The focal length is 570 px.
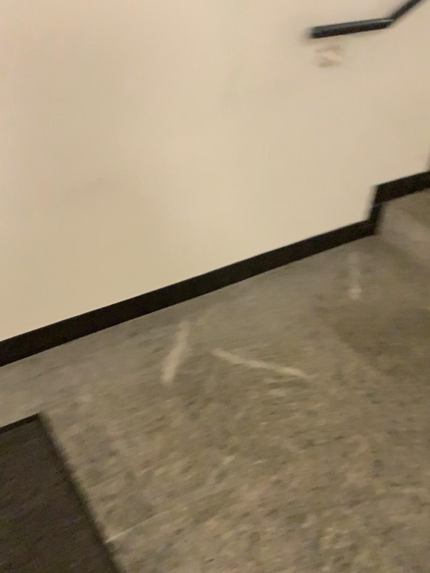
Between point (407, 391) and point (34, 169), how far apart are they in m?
1.27

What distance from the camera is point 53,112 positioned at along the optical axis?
57.1 inches

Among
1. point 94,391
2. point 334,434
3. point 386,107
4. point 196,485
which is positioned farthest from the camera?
point 386,107

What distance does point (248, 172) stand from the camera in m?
1.90

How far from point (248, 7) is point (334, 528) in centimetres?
139

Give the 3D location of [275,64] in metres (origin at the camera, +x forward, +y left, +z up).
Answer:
(1.71, -0.18, 0.66)

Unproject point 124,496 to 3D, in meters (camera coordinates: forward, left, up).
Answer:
(1.45, 0.23, -0.53)

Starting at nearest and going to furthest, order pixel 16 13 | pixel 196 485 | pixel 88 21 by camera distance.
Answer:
1. pixel 16 13
2. pixel 88 21
3. pixel 196 485

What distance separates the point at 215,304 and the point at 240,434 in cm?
58

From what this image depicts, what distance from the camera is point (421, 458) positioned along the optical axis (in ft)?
5.13

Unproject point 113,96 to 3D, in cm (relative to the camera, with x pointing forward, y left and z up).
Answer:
(151, 27, 50)

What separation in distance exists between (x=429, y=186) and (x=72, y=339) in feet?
5.32

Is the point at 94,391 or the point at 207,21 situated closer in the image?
the point at 207,21

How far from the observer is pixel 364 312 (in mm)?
2050

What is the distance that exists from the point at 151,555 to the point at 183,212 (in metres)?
1.02

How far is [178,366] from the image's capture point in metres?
1.82

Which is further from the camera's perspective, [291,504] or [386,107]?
[386,107]

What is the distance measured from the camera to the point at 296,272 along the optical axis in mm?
2229

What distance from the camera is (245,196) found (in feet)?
6.40

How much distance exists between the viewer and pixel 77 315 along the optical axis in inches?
73.1

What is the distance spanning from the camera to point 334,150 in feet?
6.72

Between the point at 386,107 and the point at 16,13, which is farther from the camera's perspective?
the point at 386,107

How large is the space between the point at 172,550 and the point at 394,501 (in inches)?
22.8
